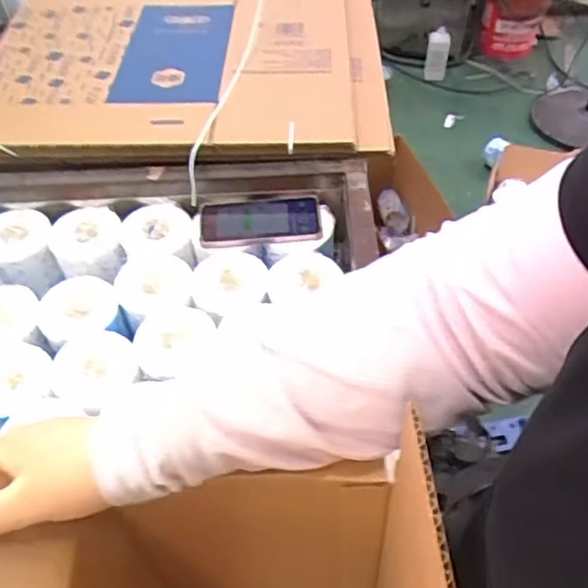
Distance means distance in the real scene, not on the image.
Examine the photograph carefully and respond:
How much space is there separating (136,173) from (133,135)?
0.05 m

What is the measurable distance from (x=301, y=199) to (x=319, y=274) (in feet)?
0.51

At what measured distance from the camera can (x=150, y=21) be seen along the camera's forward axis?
42.14 inches

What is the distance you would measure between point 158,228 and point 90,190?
112mm

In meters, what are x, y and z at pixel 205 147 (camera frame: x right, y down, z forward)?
(-0.122, -0.204, 0.850)

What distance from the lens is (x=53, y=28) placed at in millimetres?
1041

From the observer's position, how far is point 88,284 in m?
0.79

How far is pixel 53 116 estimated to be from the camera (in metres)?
0.89

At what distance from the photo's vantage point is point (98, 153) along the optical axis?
863 millimetres

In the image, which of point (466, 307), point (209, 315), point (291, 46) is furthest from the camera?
point (291, 46)

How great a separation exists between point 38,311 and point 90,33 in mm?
534

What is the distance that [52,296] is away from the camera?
78.5cm

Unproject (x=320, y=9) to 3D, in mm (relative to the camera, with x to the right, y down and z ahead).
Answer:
(48, -517, 1113)

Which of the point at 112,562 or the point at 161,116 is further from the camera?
the point at 161,116

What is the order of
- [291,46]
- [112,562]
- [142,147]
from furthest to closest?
[291,46] → [142,147] → [112,562]

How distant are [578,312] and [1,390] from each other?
63.5cm

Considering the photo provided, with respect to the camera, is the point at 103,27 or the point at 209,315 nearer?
the point at 209,315

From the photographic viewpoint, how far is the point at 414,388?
0.34 meters

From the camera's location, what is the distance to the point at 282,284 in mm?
791

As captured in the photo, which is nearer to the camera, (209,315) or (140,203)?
(209,315)

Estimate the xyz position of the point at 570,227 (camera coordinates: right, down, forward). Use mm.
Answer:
(119, -29, 264)

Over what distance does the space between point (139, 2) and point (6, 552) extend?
1.04m

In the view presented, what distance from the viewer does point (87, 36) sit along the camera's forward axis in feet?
3.37
